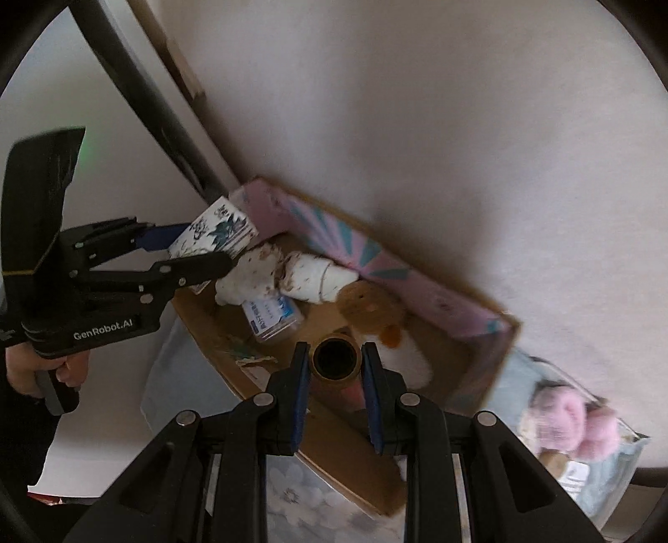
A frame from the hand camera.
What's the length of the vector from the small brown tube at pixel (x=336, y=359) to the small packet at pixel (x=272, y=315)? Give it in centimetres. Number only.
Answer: 15.1
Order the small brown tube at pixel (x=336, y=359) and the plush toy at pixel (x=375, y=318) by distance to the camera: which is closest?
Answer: small brown tube
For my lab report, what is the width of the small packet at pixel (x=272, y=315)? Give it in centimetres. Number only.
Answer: 5.6
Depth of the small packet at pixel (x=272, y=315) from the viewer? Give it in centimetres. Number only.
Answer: 26.3
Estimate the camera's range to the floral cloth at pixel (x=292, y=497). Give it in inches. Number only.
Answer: 7.9
